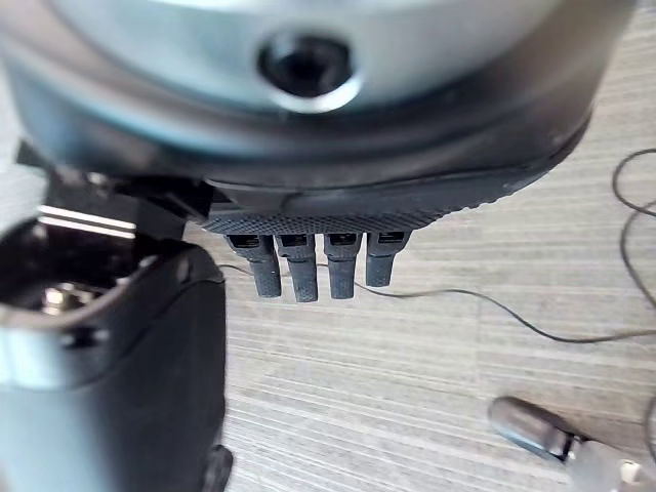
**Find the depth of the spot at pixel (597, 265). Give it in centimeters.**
Approximately 51.5 cm.

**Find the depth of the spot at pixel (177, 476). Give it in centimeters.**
Approximately 6.6 cm.

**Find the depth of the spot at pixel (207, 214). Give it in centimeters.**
Approximately 6.6 cm.

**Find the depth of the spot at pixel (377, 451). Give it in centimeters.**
Approximately 57.6 cm.

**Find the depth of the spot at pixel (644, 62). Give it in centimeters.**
Approximately 54.6 cm.

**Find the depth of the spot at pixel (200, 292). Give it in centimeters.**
Approximately 6.6 cm.

